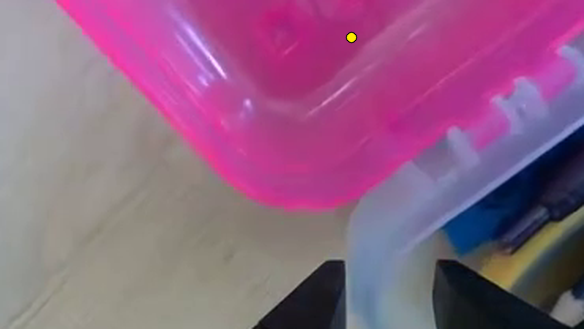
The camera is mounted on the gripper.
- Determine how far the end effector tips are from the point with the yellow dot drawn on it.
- 5.3 centimeters
